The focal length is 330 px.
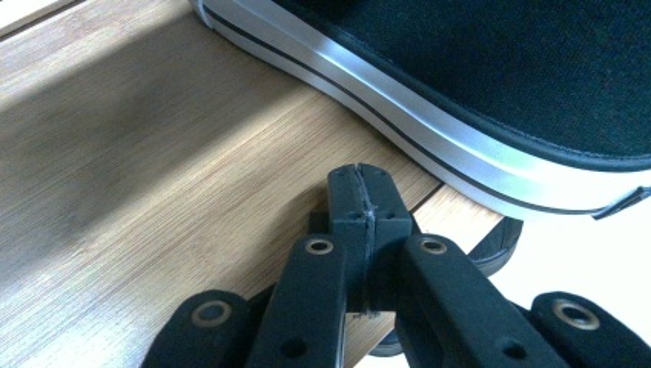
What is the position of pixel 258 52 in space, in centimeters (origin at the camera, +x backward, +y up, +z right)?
(-14.8, 5.9, -2.9)

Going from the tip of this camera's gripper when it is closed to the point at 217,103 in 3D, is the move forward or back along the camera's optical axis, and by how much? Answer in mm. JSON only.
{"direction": "forward", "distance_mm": 27}

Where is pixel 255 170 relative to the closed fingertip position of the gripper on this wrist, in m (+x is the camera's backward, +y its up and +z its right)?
(-0.012, 0.011, -0.036)

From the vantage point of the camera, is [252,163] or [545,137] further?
[252,163]

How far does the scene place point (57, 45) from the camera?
15.3cm

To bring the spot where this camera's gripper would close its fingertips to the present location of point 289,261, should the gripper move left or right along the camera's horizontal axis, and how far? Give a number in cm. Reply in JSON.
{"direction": "left", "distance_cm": 1.8}

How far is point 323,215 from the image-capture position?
0.300 feet

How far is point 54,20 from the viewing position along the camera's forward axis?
16.1cm

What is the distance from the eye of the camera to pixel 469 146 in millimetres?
114

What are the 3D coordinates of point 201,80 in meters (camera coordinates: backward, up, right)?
(-0.145, 0.045, -0.053)

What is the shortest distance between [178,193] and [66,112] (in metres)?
0.066

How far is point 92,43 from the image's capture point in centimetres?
15.3

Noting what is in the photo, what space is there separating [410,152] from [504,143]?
0.034m

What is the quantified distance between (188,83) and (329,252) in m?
0.111

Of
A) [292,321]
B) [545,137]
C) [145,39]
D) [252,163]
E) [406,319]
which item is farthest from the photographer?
[145,39]

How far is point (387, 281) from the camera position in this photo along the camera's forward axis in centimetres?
8.1

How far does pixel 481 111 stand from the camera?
0.111 m

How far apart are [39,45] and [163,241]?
0.122 m

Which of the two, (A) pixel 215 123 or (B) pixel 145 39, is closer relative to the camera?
(A) pixel 215 123

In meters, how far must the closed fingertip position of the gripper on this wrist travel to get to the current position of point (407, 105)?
0.041

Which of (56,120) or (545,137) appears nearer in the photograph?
(545,137)

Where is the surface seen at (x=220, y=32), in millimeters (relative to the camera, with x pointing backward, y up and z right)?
(-156, 71, -49)

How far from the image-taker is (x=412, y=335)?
0.071 meters

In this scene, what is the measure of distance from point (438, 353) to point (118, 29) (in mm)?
185

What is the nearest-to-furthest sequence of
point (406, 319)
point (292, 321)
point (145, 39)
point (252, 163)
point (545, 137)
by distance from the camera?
1. point (292, 321)
2. point (406, 319)
3. point (545, 137)
4. point (252, 163)
5. point (145, 39)

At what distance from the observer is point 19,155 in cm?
12.8

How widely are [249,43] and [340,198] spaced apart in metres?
0.098
